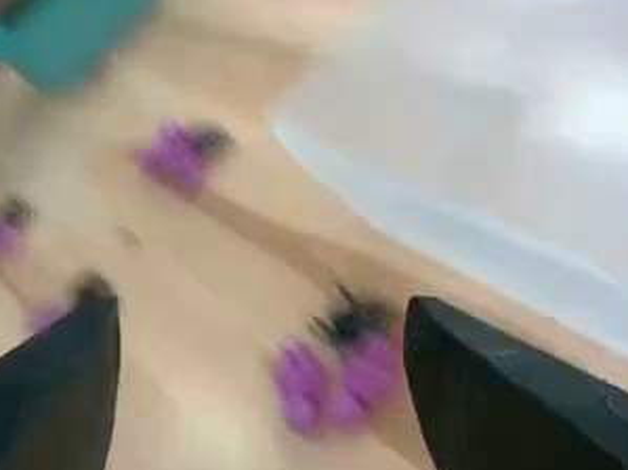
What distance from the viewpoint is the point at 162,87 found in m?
0.44

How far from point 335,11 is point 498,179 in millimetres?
170

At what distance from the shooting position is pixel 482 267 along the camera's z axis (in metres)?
0.25

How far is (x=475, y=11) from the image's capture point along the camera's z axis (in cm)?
33.0

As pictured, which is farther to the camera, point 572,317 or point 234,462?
point 234,462

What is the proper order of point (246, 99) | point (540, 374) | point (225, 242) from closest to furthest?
point (540, 374)
point (225, 242)
point (246, 99)

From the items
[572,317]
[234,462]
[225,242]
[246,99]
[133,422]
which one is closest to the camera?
[572,317]

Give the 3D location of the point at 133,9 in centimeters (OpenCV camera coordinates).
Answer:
(-14.1, -17.6, 51.6)

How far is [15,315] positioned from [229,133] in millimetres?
160

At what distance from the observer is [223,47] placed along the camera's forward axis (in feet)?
1.40

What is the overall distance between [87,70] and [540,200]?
0.38 meters

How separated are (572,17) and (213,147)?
0.18 meters

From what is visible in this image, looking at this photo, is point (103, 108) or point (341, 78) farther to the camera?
point (103, 108)

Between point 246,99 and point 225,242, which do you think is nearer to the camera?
point 225,242

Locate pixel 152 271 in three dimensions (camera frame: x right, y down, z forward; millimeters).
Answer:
(-81, 18, 335)

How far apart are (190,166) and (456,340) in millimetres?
292

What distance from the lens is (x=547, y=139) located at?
0.879 ft

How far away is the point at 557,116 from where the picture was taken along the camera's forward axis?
272mm

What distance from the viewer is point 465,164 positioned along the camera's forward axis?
0.918 feet

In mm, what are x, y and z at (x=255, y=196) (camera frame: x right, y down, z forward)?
(-29, -19, 331)

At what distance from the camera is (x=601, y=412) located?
75 millimetres

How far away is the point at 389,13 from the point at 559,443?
319mm

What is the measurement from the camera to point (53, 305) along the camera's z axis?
1.179 ft
